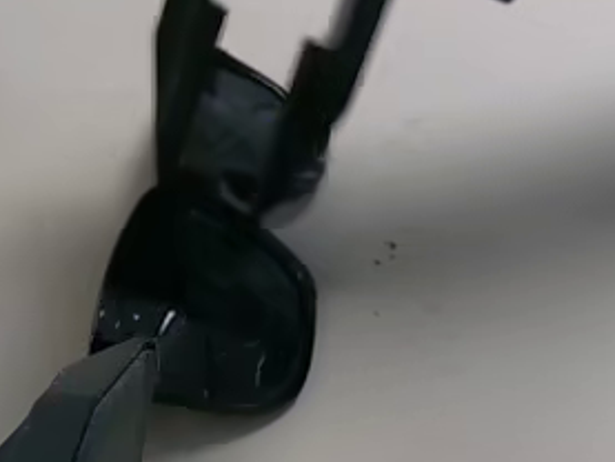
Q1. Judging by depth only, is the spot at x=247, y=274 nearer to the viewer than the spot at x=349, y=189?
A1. Yes.

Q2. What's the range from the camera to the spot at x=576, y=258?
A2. 0.265 m.

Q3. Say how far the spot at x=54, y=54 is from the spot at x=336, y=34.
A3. 0.135 m.

